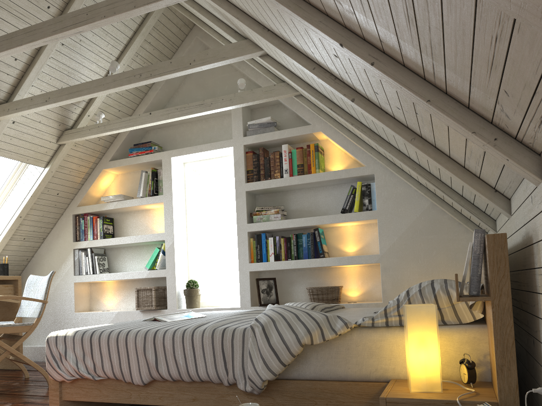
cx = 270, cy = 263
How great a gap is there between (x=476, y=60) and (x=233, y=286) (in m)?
3.50

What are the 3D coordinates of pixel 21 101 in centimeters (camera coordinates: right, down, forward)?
(-170, -111, 317)

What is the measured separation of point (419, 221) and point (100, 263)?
9.49 feet

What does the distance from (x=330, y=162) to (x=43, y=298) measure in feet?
7.71

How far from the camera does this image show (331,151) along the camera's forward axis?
373cm

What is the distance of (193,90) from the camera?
13.9ft

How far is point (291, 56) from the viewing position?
6.09 feet

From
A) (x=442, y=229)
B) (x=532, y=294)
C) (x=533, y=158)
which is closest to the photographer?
(x=533, y=158)

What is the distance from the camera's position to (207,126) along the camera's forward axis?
416 cm

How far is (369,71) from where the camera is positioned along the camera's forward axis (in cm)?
119

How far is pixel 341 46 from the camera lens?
1169 mm

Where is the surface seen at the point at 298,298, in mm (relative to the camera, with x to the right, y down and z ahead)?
(222, 286, 3797)

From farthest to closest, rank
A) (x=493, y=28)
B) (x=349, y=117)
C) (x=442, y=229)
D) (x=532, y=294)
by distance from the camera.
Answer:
1. (x=442, y=229)
2. (x=349, y=117)
3. (x=532, y=294)
4. (x=493, y=28)

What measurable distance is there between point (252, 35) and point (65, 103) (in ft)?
4.80

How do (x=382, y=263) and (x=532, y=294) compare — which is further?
(x=382, y=263)

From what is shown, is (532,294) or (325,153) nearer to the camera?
(532,294)

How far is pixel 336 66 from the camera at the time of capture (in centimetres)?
163

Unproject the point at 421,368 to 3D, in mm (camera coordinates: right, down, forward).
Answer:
(435, 303, 1343)

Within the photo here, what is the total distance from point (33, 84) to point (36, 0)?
56 cm

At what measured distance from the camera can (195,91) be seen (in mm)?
4224

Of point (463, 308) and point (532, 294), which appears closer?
point (532, 294)

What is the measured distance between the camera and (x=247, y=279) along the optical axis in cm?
375

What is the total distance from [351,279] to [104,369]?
219cm
